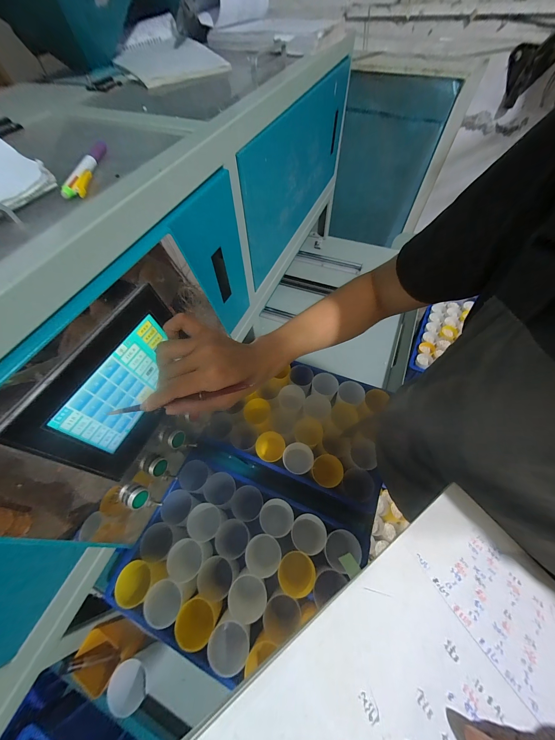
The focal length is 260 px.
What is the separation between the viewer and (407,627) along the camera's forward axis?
16.0 cm

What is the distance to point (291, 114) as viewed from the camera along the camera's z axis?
1.725 feet

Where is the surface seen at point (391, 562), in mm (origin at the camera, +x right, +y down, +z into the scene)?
(84, 141, 187)

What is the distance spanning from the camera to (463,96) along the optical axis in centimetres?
91.1

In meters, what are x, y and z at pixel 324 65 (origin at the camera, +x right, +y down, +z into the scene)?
(0.111, -0.716, 0.602)

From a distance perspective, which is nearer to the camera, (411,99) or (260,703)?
(260,703)

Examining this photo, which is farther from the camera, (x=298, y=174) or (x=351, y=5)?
(x=351, y=5)

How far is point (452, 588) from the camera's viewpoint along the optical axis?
0.602ft

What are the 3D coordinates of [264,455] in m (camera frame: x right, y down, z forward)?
(-0.033, 0.214, 0.639)

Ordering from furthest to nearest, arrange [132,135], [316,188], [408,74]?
[408,74] > [316,188] > [132,135]

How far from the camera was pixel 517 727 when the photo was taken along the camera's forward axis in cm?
13.9

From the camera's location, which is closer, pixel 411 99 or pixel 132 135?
pixel 132 135

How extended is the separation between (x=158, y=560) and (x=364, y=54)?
166.5 centimetres

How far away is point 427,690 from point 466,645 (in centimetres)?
4.0

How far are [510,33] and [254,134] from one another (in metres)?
1.11

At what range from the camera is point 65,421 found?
0.25 meters

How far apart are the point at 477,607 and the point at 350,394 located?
436 mm

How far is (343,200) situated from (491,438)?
1.30 metres

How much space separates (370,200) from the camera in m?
1.22

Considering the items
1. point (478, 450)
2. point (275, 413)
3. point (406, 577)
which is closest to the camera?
point (406, 577)

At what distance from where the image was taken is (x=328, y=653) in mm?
140

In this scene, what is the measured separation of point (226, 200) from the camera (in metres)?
0.43

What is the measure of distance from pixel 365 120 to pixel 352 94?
9.5 cm
